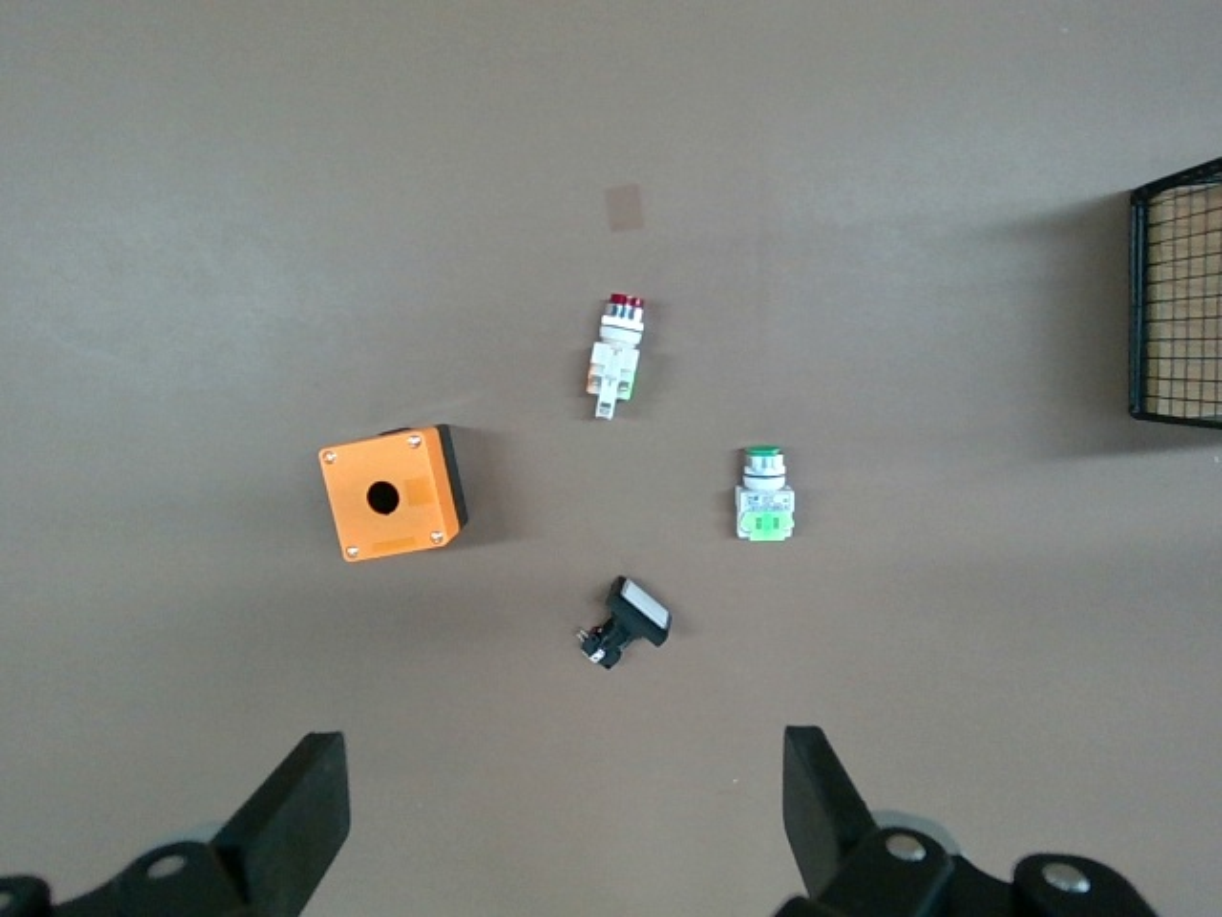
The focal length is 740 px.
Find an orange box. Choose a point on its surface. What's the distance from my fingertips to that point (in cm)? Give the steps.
Where the fingertips would meet: pixel (570, 746), depth ≈ 16.4 cm
Orange box: pixel (392, 482), depth ≈ 48.0 cm
Forward = object depth - fingertip depth = 48.0 - 16.4 = 31.6 cm
Right of the fingertips ≈ -13.6 cm
Down from the fingertips ≈ -5.2 cm
Total distance = √(forward² + right² + down²) = √(31.6² + (-13.6)² + (-5.2)²) = 34.8 cm
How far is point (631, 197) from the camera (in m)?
0.509
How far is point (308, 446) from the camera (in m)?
0.542
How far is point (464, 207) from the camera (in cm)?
51.3
